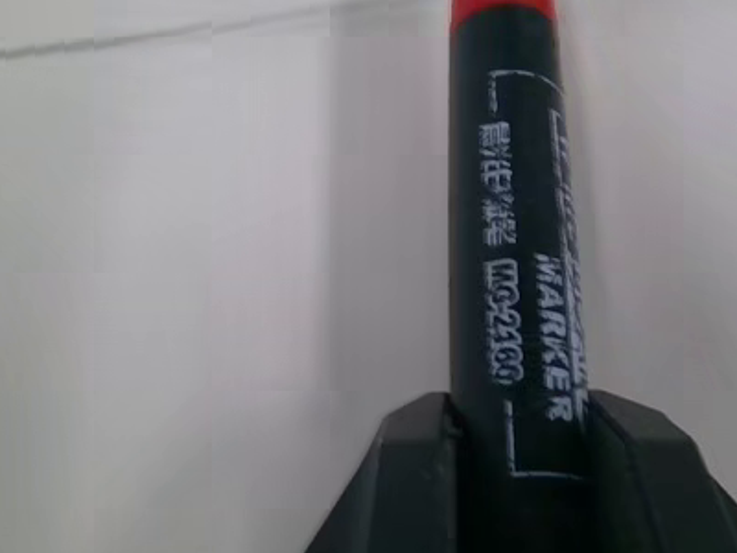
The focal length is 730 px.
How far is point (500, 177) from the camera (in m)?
0.096
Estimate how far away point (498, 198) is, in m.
0.095
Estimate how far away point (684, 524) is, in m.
0.065
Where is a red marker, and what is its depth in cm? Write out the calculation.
Location: (518, 356)
Edges: (452, 296), (579, 292)
Apparent size = sqrt((579 - 452)^2 + (296 - 292)^2) = 127 px
Physical size ≈ 1.6 cm
Depth = focal length * physical size / apparent size = 730 * 1.6 / 127 = 9.2 cm
